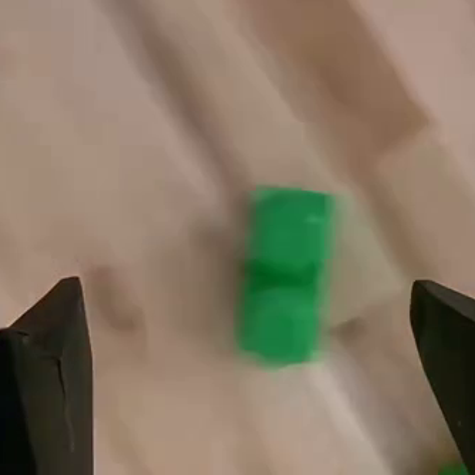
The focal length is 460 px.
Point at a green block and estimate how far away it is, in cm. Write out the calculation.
Location: (285, 290)
Endpoints: (273, 366), (296, 188)
Apparent size = sqrt((296 - 273)**2 + (366 - 188)**2) = 179 px
Actual size ~ 6.3 cm
Depth = focal length * actual size / apparent size = 460 * 6.3 / 179 = 16.2 cm
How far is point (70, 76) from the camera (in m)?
0.192
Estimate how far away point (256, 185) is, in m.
0.187
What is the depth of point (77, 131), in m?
0.192
